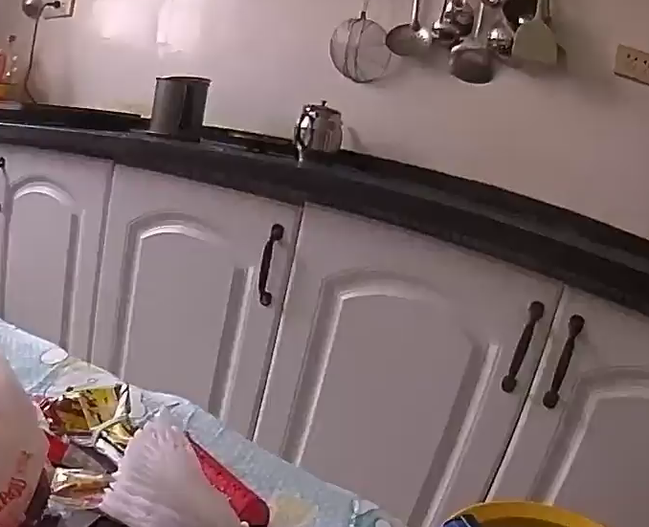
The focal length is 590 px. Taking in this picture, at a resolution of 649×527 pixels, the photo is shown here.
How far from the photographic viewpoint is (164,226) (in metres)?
0.997

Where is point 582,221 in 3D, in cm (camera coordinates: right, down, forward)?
(57.3, -11.1, 121.7)

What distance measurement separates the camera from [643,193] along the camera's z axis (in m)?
1.155

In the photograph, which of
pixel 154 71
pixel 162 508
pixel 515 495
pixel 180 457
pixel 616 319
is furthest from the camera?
pixel 154 71

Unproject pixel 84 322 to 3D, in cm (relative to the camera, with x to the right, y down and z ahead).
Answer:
(-47.8, 11.2, 110.8)

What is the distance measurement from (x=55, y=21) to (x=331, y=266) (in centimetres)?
159.1

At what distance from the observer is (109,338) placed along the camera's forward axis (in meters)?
1.083

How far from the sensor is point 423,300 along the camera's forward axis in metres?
0.819

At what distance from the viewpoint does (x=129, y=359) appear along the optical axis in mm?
1065

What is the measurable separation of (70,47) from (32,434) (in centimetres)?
193.2

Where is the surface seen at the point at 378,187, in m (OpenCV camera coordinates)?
(0.077, -0.105, 0.817)

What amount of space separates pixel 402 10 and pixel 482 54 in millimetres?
221

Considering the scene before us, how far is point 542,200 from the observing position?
1.262m

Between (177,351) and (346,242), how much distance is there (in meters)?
0.378

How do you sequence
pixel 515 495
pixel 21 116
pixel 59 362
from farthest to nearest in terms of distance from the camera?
pixel 21 116
pixel 515 495
pixel 59 362

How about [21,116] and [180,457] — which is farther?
[21,116]

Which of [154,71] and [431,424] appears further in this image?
[154,71]

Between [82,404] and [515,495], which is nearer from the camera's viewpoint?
[82,404]

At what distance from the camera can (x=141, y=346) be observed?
1.047 m

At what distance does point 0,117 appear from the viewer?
124.1 cm

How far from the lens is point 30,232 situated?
1.157 metres

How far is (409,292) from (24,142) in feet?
2.843

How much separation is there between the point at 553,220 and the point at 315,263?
0.648 meters
